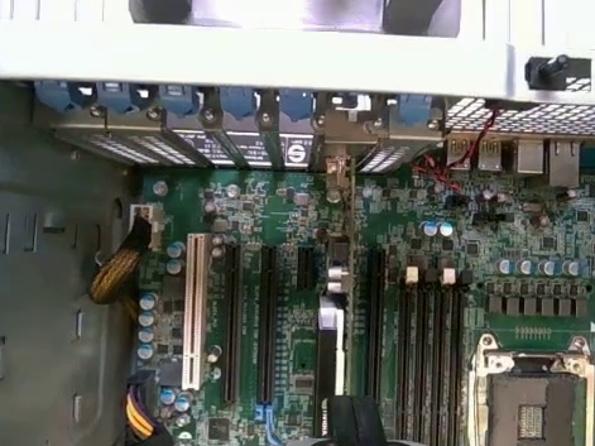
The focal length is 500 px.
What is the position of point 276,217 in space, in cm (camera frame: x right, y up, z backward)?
(-1.2, 0.3, -29.0)

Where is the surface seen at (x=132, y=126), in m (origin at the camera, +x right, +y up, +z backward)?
(-0.060, 0.035, -0.180)

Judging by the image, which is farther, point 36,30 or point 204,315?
point 204,315

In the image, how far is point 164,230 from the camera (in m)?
0.289

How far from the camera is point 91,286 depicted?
0.223 meters

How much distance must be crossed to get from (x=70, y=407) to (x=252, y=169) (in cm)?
15.2

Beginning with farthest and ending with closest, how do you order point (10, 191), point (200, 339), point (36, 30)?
point (200, 339), point (10, 191), point (36, 30)

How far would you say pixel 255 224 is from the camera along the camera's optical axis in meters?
0.290

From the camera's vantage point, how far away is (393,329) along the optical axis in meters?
0.288

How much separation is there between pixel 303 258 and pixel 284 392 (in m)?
0.078

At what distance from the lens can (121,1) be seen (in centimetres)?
30.9

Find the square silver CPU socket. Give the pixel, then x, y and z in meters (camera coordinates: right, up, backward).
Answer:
[534, 402], at (0.139, -0.105, -0.285)

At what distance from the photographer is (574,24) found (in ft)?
1.015

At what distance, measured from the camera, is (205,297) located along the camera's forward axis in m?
0.283

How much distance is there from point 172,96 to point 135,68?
0.096 feet

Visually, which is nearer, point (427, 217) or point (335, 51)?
point (335, 51)

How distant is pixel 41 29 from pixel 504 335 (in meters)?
0.272

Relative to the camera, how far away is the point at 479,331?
28.8 centimetres
